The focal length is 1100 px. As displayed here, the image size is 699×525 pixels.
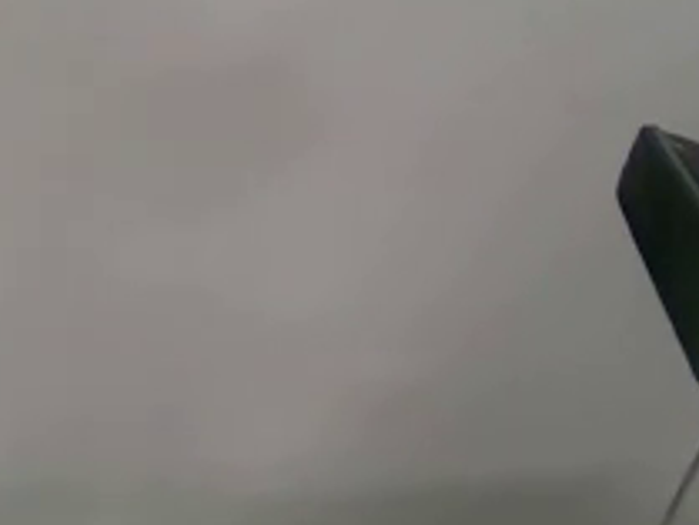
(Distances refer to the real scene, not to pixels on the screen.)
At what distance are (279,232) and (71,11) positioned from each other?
11.0cm

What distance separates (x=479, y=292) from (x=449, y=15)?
0.124 meters

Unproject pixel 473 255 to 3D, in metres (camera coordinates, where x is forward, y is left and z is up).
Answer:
(0.388, -0.041, 0.003)

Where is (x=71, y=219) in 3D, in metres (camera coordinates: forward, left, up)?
(0.336, 0.089, 0.014)

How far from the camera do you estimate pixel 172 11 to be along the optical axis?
0.289 m

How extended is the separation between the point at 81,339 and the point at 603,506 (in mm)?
278

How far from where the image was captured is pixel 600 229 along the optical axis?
0.391m

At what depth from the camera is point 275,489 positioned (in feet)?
1.565

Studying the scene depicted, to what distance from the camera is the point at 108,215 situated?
0.338m

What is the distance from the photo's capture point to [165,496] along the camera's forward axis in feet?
1.529

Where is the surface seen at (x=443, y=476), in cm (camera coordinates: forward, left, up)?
(49.1, -3.8, -9.3)

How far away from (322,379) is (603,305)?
107 millimetres

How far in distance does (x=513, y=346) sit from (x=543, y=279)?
0.120 ft

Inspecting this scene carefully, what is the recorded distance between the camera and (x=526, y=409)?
465 mm

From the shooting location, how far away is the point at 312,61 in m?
0.312

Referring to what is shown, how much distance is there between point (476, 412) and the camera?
461 mm

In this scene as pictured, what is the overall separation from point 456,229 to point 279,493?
167 millimetres

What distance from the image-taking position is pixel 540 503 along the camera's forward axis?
0.525m
